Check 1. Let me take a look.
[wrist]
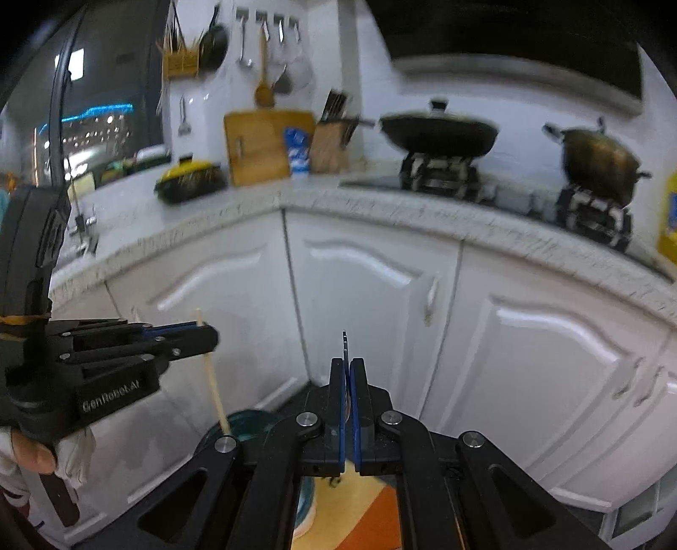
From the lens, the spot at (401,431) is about 7.1 cm away.
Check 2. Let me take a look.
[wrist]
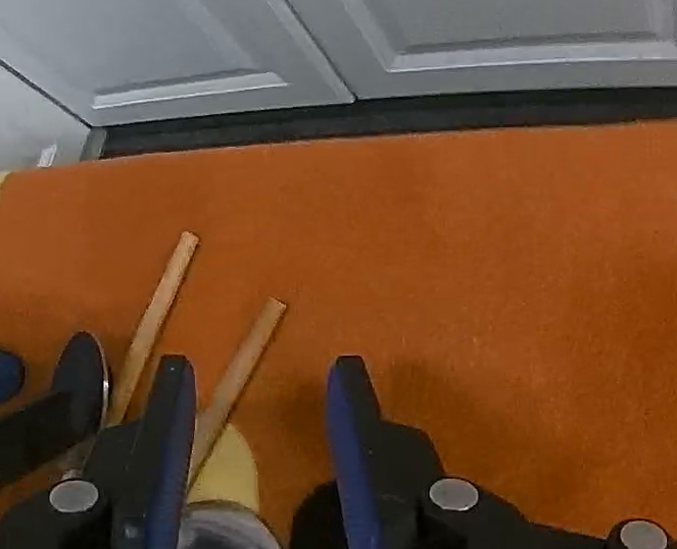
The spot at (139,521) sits 7.3 cm from the camera.
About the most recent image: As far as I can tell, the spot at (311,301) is 16.4 cm from the camera.
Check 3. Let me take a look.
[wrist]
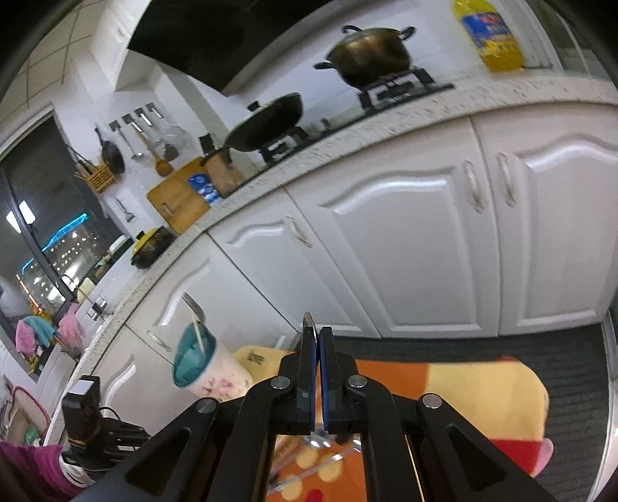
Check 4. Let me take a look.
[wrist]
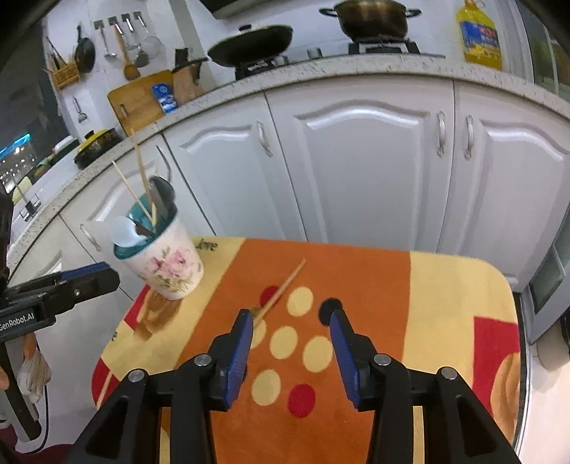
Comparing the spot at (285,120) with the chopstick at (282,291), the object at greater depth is the spot at (285,120).
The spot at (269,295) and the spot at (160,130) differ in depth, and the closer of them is the spot at (269,295).
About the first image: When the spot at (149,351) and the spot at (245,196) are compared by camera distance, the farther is the spot at (245,196).
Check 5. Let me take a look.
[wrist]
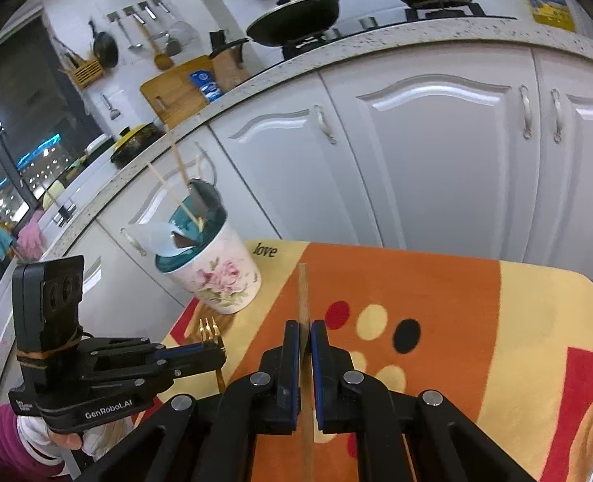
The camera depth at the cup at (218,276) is 29.3 cm.
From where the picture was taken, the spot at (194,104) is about 94.2 cm away.
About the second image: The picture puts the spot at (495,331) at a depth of 14.3 cm.
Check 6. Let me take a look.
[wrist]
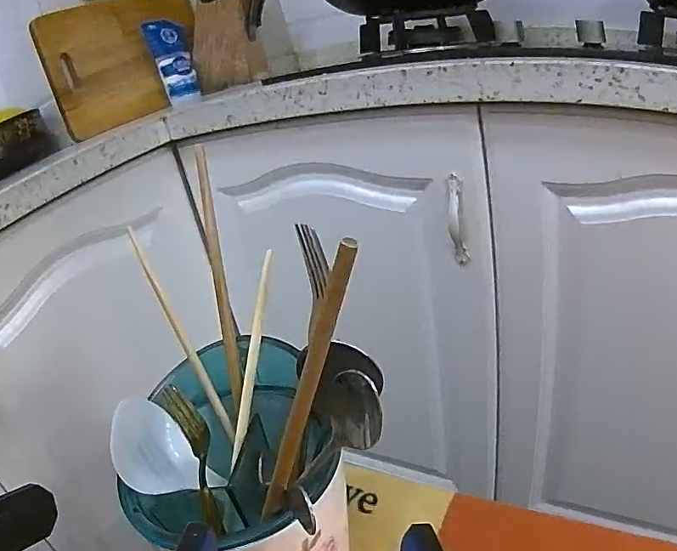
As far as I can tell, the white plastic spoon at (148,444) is 25.8 cm from the camera.
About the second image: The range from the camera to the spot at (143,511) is 7.4 cm.
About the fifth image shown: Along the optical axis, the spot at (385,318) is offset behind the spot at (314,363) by 14.8 cm.
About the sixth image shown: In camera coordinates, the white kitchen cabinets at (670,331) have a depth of 50.1 cm.
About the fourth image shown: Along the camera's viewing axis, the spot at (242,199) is 79.7 cm out.
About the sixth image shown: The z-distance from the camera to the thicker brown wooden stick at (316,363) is 16.3 cm.
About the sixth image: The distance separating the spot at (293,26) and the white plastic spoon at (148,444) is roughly 115.1 cm.
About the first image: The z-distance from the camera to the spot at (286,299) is 75.7 cm.
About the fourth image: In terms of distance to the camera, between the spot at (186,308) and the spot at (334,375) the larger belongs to the spot at (186,308).
